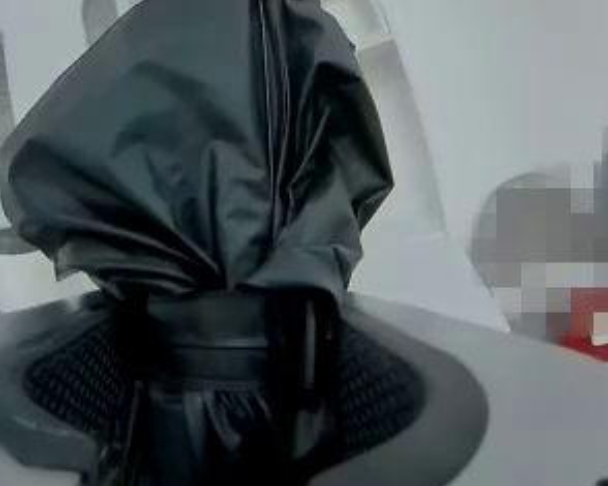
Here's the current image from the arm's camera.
- What distance separates point x=381, y=9 from the camera? Spell it out.
- twenty-six inches
- Which is the more distant of point x=422, y=209 and point x=396, y=286?
- point x=422, y=209
- What is the Euclidean distance between point x=410, y=3 and point x=75, y=290? Spell it out.
- sixty-two inches
- distance from camera to point x=75, y=290? Spell it out.
- forty-two inches
- Find the depth of point x=398, y=139. Spell it out.
- thirty-eight inches
- Need depth of point x=474, y=102 from the camera. Spell it out.
- thirty-four inches
